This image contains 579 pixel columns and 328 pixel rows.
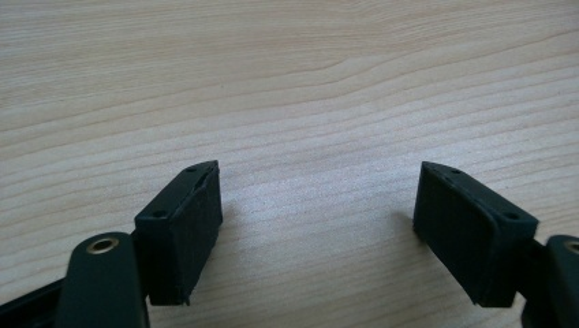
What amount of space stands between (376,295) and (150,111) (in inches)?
4.62

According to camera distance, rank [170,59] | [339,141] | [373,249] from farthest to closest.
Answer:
1. [170,59]
2. [339,141]
3. [373,249]

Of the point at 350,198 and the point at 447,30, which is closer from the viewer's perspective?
the point at 350,198

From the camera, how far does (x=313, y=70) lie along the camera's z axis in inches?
5.67

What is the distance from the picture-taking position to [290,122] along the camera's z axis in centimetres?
12.9

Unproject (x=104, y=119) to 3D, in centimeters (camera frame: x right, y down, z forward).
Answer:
(-8.2, -2.0, 13.0)

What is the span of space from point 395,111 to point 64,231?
0.458ft

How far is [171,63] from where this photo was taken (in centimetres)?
14.7

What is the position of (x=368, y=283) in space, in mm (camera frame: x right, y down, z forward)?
(25, 39, 96)

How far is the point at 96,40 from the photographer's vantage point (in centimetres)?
15.5

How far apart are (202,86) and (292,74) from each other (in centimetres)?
4.3

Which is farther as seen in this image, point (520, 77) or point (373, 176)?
point (520, 77)

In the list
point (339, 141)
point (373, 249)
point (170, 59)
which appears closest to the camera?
point (373, 249)

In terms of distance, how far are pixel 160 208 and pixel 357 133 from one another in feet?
0.28

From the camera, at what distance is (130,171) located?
11.8 centimetres

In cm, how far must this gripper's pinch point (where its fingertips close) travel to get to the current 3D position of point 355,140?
2.7

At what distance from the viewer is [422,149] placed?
122mm

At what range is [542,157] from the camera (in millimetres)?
119

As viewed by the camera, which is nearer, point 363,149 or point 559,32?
point 363,149

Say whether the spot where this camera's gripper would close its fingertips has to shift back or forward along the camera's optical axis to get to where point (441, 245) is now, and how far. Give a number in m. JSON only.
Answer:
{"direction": "back", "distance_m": 0.038}

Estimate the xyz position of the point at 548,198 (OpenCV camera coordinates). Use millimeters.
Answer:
(96, 13, 110)

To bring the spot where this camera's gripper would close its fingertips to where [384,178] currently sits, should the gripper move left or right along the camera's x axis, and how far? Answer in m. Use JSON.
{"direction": "right", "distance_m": 0.027}

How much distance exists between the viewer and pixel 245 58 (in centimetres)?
14.8

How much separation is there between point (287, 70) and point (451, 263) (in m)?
0.11

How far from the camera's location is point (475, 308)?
9.3cm

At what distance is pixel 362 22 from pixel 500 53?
72 mm

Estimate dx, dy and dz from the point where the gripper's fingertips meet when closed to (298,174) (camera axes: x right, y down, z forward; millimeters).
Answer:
(-6, -4, 4)
